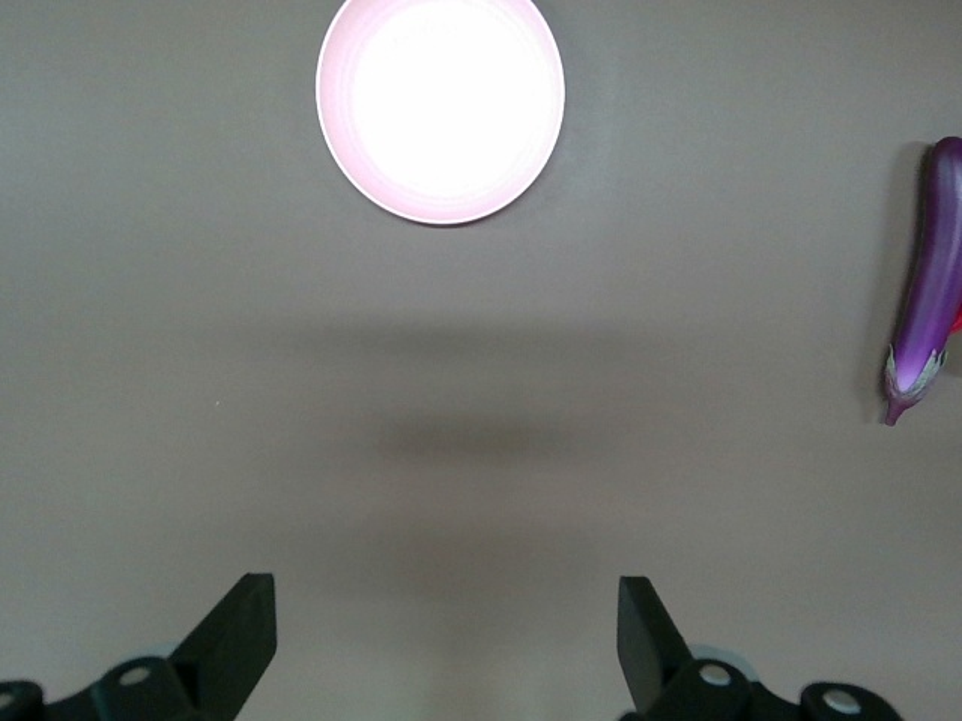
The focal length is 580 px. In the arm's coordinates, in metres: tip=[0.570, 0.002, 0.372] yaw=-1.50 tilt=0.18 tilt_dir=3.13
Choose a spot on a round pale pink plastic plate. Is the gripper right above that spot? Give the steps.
Round pale pink plastic plate: at (442, 90)
Spot straight below the gripper: (480, 323)
Error right in the image ≈ -0.026 m
Error up in the image ≈ 0.195 m
Image right, in the arm's axes = (cos(yaw), sin(yaw)) = (cos(-1.50), sin(-1.50)) = (0.071, -0.997)
Image up, in the arm's axes = (-sin(yaw), cos(yaw)) = (0.997, 0.071)
Move = error right · image right + error up · image up = -0.026 · (0.071, -0.997) + 0.195 · (0.997, 0.071) = (0.193, 0.040) m
New position = tip + move = (0.570, 0.002) + (0.193, 0.040) = (0.763, 0.042) m
Distance to move = √(0.193² + 0.040²) = 0.197 m
Lined up (within 0.02 m)? 0.197 ≥ 0.02, so no
